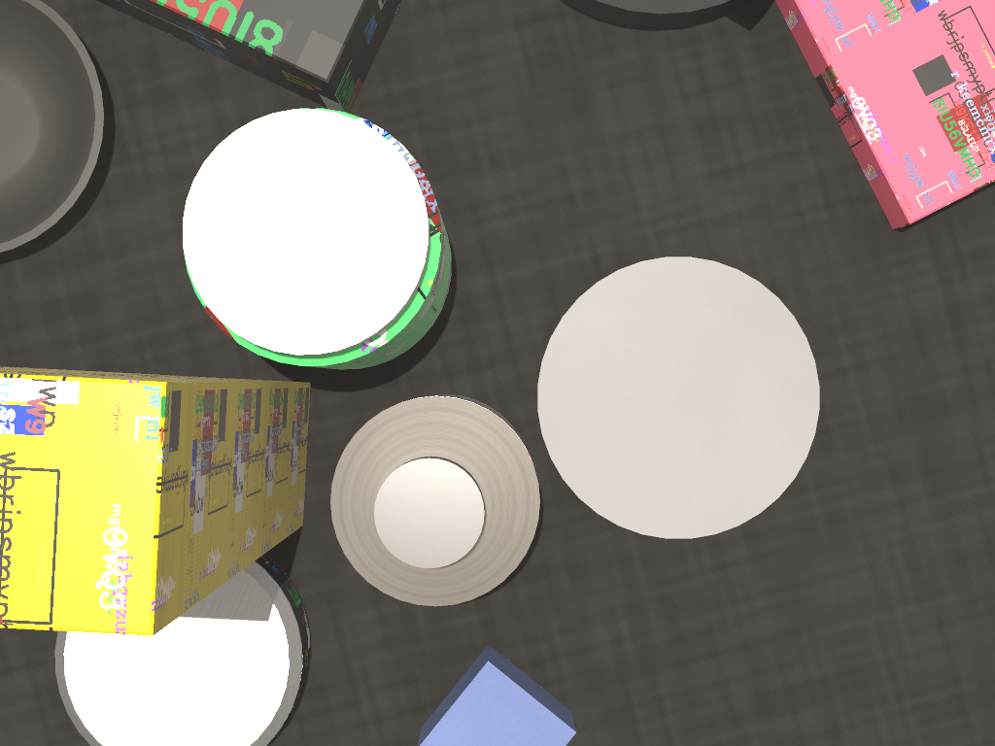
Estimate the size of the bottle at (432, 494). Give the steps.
Physical span ≈ 6.2 cm
Edge pixels: (407, 400), (462, 602)
Span in pixels = √((462 − 407)² + (602 − 400)²) = 209 px
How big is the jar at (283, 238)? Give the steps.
Physical span ≈ 8.1 cm
Edge pixels: (183, 238), (448, 238)
Span in pixels = 448 − 183 = 265 px
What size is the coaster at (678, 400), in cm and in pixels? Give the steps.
Physical span ≈ 10.1 cm
Edge pixels: (678, 257), (678, 538)
Span in pixels = 538 − 257 = 281 px
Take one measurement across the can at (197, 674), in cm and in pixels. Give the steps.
Physical span ≈ 8.5 cm
Edge pixels: (73, 722), (309, 633)
Span in pixels = √((309 − 73)² + (722 − 633)²) = 252 px
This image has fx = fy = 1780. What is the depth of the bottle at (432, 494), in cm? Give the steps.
Distance from the camera = focal length × physical span / span in pixels = 1780 × 6.2 / 209 = 52.8 cm
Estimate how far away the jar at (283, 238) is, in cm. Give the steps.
Distance from the camera = focal length × physical span / span in pixels = 1780 × 8.1 / 265 = 54.4 cm
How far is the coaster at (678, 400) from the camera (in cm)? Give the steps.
Distance from the camera = focal length × physical span / span in pixels = 1780 × 10.1 / 281 = 64.0 cm
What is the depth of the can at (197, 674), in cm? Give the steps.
Distance from the camera = focal length × physical span / span in pixels = 1780 × 8.5 / 252 = 60.0 cm
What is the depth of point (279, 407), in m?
0.552
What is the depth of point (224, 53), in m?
0.622
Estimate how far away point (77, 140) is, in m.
0.630
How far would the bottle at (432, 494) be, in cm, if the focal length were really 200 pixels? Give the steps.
Distance from the camera = focal length × physical span / span in pixels = 200 × 6.2 / 209 = 5.9 cm
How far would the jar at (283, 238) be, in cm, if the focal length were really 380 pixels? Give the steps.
Distance from the camera = focal length × physical span / span in pixels = 380 × 8.1 / 265 = 11.6 cm
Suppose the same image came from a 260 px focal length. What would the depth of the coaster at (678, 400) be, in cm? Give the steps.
Distance from the camera = focal length × physical span / span in pixels = 260 × 10.1 / 281 = 9.3 cm
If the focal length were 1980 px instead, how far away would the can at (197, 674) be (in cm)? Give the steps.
Distance from the camera = focal length × physical span / span in pixels = 1980 × 8.5 / 252 = 66.8 cm
